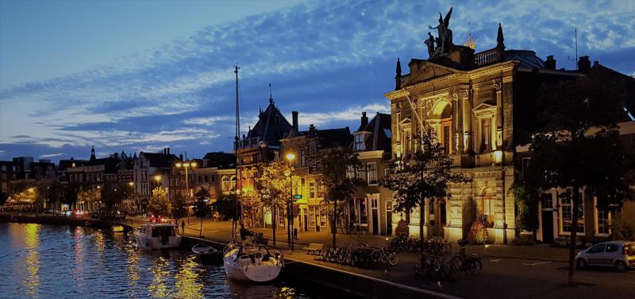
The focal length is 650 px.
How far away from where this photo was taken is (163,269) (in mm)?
51094

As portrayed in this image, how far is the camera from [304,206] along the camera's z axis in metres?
72.4

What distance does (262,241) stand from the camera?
5059 centimetres

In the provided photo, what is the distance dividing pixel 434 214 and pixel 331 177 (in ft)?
40.4

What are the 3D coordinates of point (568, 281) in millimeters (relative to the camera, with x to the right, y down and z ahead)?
(10329, 5434, 26891)

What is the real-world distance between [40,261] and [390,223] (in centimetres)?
3271

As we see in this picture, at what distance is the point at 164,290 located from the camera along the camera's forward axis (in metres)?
40.7

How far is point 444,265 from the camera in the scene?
32.0 m

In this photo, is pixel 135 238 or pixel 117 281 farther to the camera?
pixel 135 238

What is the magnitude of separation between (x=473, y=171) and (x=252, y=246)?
18381 mm

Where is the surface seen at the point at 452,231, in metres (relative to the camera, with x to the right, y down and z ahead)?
(10.68, 6.48, 51.62)

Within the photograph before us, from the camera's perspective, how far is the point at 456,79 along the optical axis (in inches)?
2025

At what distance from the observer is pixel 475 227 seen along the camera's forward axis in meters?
48.3

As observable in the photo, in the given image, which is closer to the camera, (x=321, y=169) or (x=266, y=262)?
(x=266, y=262)

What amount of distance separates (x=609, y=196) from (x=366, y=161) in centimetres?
3884

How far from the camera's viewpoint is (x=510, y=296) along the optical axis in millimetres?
25859

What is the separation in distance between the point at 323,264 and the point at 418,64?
79.2ft

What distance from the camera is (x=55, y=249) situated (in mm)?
72562

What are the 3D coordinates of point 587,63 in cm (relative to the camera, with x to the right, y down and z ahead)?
(2158, -688, 5222)

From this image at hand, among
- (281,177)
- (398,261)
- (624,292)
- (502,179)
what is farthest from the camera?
(281,177)

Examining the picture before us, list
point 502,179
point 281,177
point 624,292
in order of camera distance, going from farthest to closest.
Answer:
point 281,177
point 502,179
point 624,292

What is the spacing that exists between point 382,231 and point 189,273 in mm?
20638
